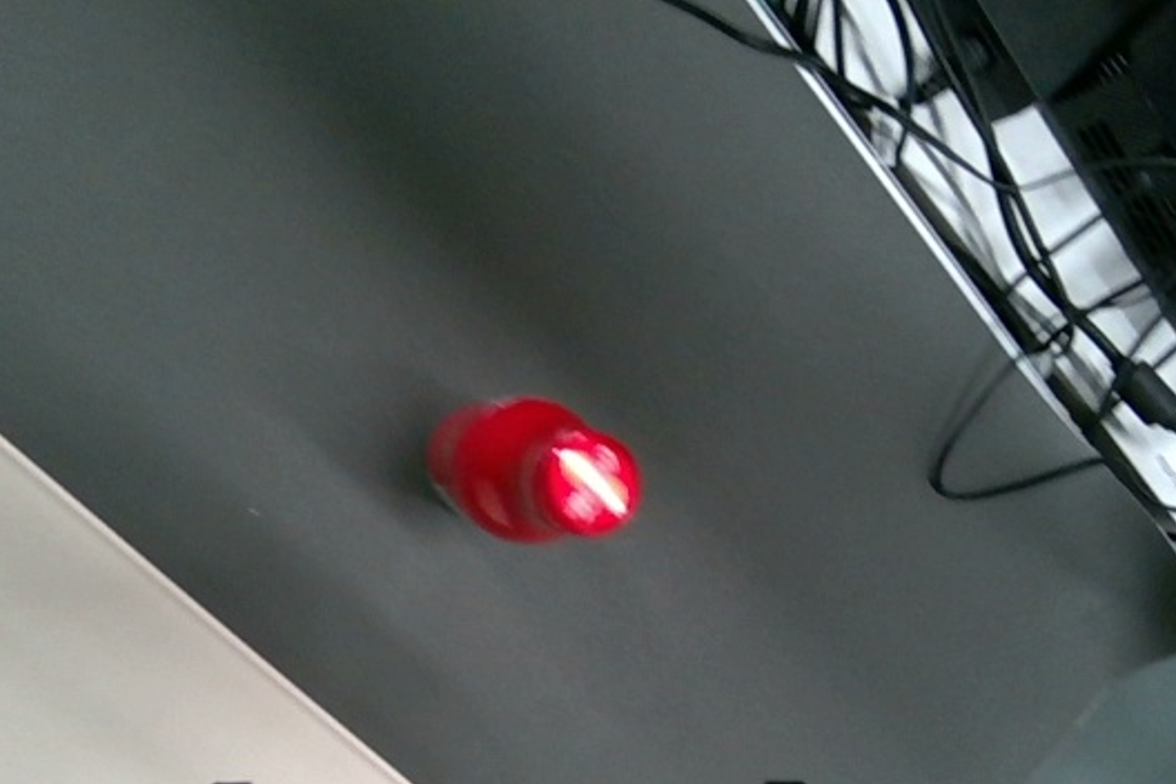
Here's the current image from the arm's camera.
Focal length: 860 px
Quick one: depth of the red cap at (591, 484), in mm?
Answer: 222 millimetres.
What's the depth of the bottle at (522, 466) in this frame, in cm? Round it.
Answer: Roughly 25 centimetres from the viewpoint.
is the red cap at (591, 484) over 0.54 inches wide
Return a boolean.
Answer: true
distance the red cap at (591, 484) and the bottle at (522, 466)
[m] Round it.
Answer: Just about 0.03 metres.
